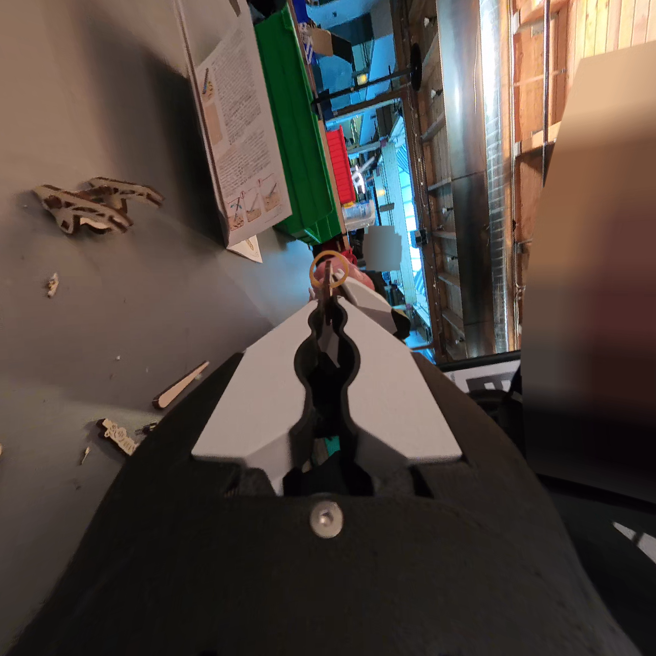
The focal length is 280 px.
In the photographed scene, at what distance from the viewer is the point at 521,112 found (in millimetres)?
3423

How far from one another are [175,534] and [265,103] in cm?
27.3

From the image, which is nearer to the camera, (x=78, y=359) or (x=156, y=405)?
(x=78, y=359)

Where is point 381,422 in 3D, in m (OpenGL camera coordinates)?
(0.014, -0.024, -0.071)

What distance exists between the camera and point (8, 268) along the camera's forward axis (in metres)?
0.099

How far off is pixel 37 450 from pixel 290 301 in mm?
374

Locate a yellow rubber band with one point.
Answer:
(328,271)

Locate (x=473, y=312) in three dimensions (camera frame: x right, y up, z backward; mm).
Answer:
(2410, 263, -4551)

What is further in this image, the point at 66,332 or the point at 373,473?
the point at 66,332

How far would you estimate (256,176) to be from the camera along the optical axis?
0.771ft

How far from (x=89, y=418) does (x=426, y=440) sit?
13.3 cm

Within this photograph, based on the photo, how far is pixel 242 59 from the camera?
8.87 inches

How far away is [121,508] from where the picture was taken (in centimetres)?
5.4

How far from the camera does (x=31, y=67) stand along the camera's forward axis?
4.77 inches

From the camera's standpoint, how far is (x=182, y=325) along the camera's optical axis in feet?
0.601

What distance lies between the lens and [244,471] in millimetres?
61

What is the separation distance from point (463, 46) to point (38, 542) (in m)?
5.153

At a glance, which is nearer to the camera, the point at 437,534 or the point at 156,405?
the point at 437,534
